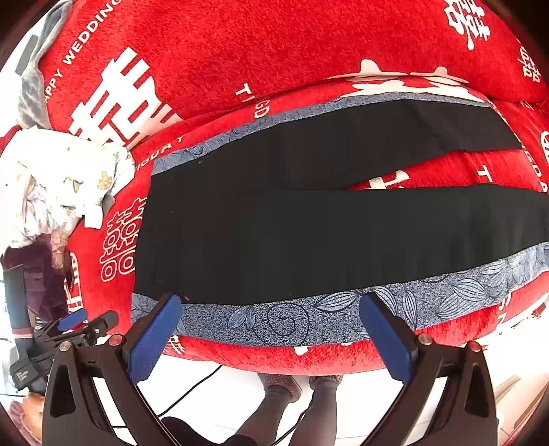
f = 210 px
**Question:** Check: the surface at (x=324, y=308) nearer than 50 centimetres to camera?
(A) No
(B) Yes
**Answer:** B

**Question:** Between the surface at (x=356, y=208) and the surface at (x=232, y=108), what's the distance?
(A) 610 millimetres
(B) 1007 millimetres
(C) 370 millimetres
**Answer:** C

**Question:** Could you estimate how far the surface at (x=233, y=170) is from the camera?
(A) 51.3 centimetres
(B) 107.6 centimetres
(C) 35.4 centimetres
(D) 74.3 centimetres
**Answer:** C

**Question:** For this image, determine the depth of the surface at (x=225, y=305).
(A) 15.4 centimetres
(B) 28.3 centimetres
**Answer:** B

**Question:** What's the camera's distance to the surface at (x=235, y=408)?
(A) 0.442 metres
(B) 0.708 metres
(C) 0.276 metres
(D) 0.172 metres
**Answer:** B

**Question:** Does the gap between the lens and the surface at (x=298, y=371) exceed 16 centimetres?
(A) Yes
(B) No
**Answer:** A

